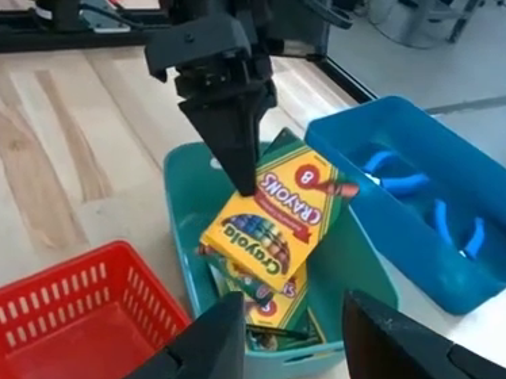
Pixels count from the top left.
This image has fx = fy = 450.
Prompt: Would you say the yellow-and-green crayon box at pixel (276, 213) is less than 480 mm from the gripper's fingertips?
Response: Yes.

